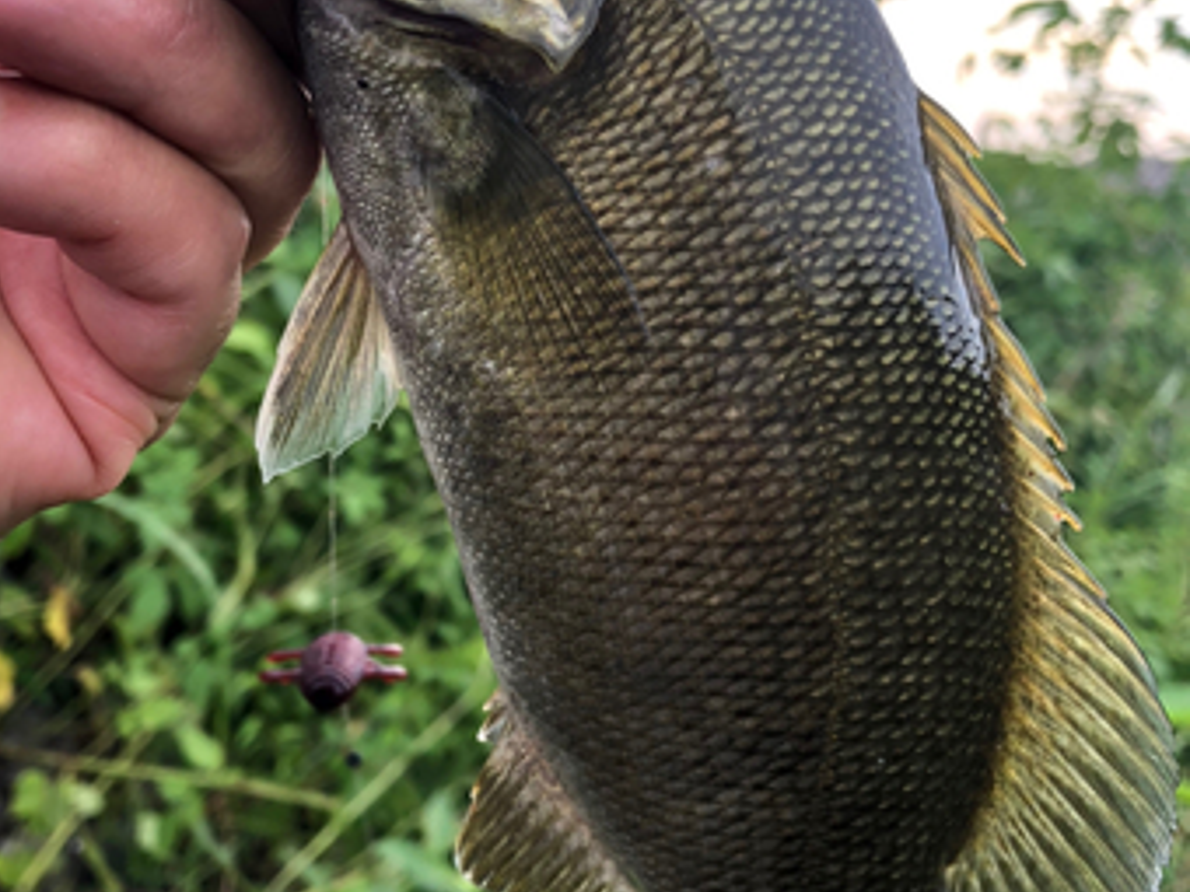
- Distance of the brown lure seen at column 334, row 669 from the lens, in cm? A rough figure will do.
= 23
